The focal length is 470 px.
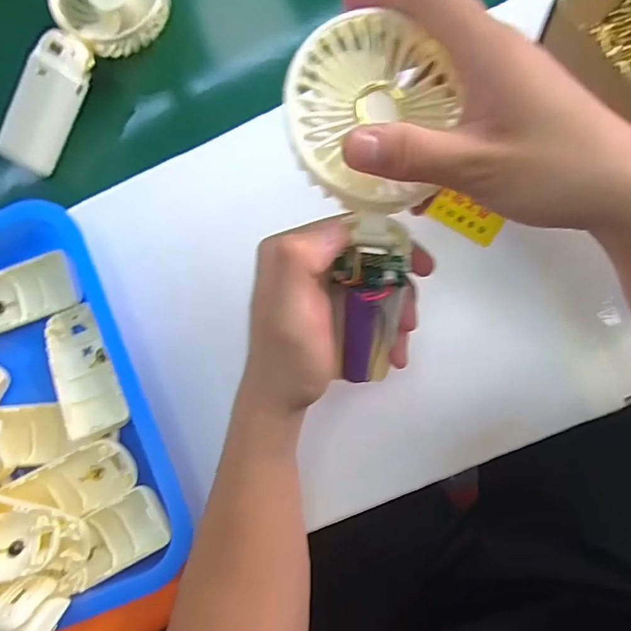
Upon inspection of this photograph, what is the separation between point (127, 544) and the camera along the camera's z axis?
342 mm

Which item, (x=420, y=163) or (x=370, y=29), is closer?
(x=420, y=163)

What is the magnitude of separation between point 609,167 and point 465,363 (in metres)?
0.184

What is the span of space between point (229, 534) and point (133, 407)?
4.86 inches

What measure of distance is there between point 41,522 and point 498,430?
13.05 inches

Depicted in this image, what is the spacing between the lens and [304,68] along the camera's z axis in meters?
0.238

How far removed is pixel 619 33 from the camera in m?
0.353

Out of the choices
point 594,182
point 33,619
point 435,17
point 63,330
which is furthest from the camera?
point 63,330

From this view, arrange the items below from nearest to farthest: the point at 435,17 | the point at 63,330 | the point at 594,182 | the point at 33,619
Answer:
the point at 594,182
the point at 435,17
the point at 33,619
the point at 63,330

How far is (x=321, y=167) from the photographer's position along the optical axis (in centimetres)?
23.2

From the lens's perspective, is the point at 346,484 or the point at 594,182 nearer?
the point at 594,182

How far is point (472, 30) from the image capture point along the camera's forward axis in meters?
0.212

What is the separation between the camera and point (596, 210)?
0.208 metres

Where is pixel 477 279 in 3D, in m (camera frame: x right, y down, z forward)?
(0.123, -0.026, 0.352)

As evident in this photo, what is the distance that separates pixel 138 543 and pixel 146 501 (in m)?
0.036

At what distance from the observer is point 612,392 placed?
0.315m

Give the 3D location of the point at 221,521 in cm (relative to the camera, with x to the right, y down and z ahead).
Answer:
(-5.6, 12.5, 27.8)

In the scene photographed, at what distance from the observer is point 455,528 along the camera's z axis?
0.463 m

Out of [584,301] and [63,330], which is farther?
[63,330]

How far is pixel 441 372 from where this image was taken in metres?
0.357

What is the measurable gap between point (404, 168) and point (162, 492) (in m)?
0.270

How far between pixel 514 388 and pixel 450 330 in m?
0.065

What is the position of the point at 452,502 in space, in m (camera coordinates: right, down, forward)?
(0.162, 0.221, 0.522)
